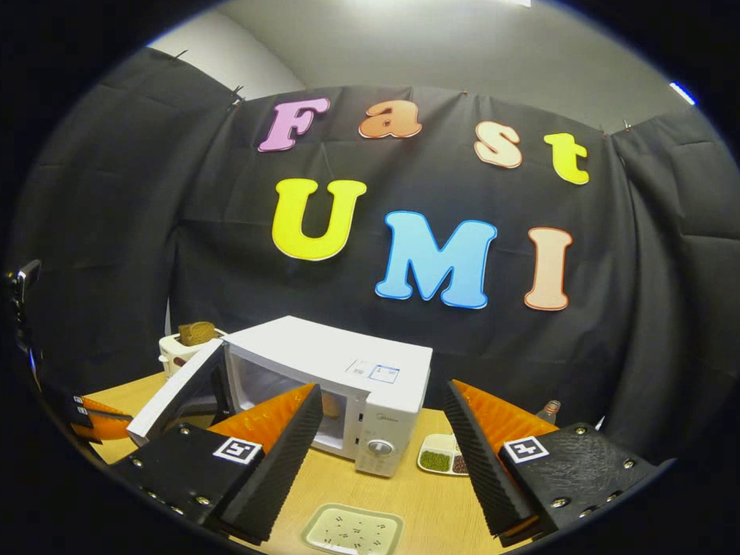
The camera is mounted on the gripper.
> Estimate the real-world distance between the spot at (184, 340) and the microwave located at (342, 371).
I get 41.3 centimetres.
> Report the depth value at the microwave located at (342, 371).
Approximately 41.0 centimetres.
> From this vantage point, how far off is the spot at (490, 148)?
71.5 centimetres.
> Estimate the distance between the camera and the spot at (499, 225).
Somewhere near 70.1 centimetres.
> Determine the distance from the spot at (490, 148) to the spot at (499, 225).
Just about 33.6 centimetres.
> What depth would a depth sensor at the camera report for the spot at (184, 340)?
Somewhere near 47.9 centimetres.
> How far into the scene is the spot at (517, 370), counting from the camera?
65.4 centimetres from the camera.
